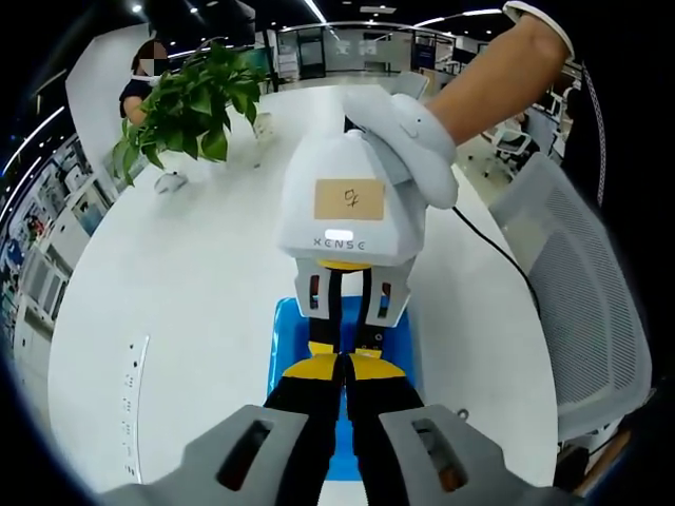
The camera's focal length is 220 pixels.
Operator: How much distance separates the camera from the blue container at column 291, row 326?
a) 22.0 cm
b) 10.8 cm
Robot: a
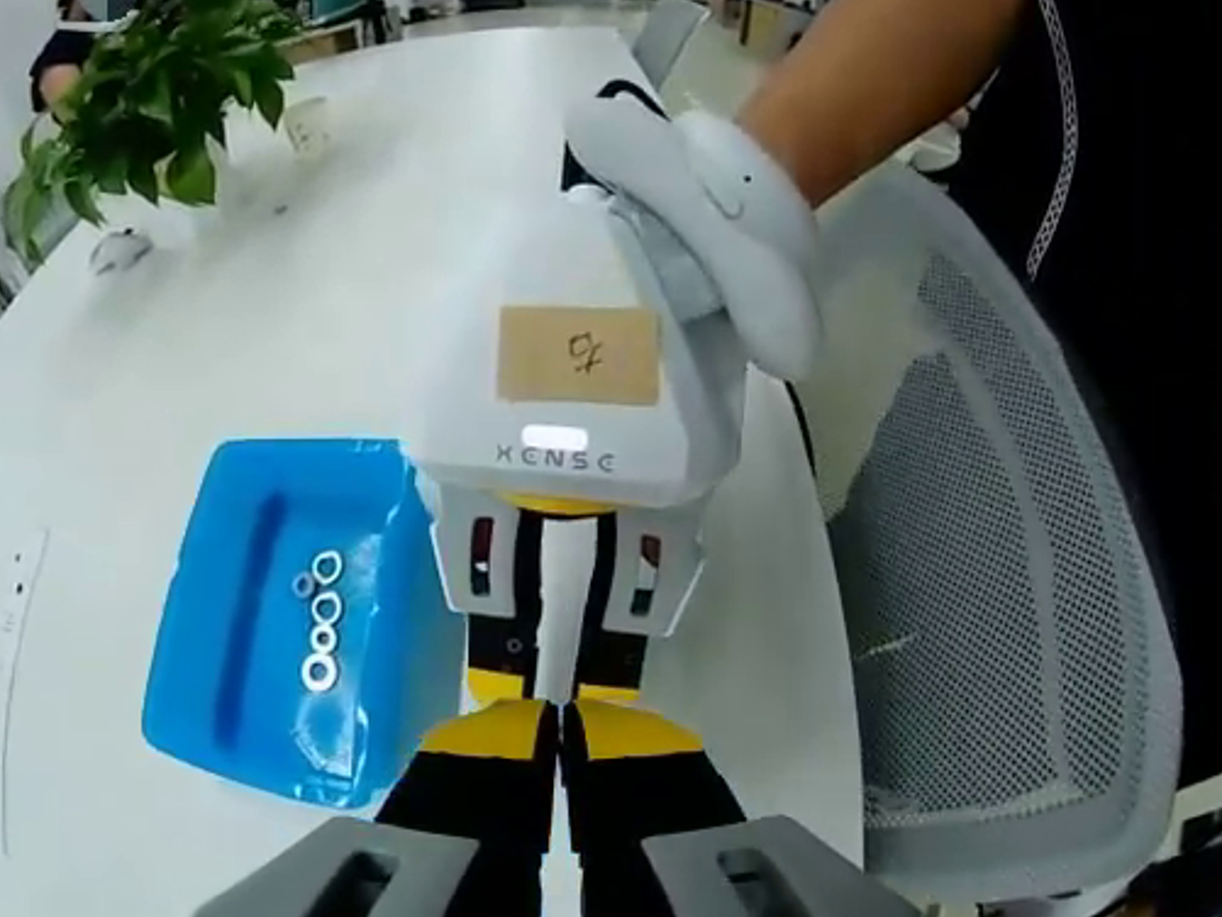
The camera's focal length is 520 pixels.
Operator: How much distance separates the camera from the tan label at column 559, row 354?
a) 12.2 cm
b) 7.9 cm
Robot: b
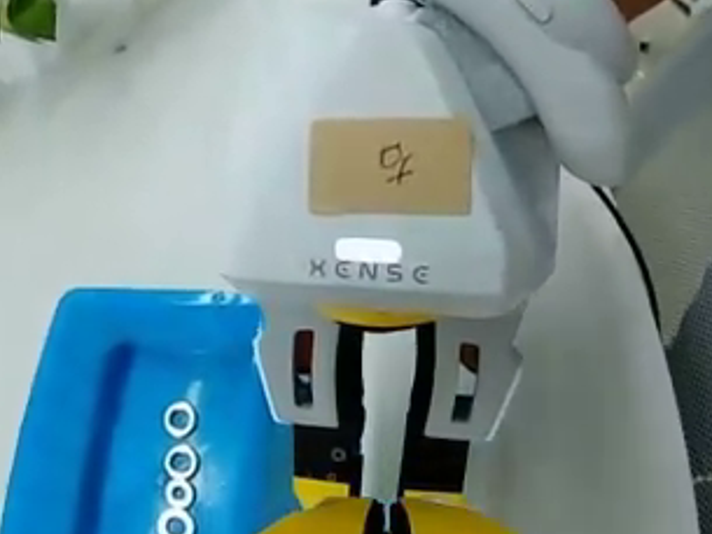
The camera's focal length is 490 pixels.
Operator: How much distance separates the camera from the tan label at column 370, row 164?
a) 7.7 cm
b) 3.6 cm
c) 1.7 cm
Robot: a
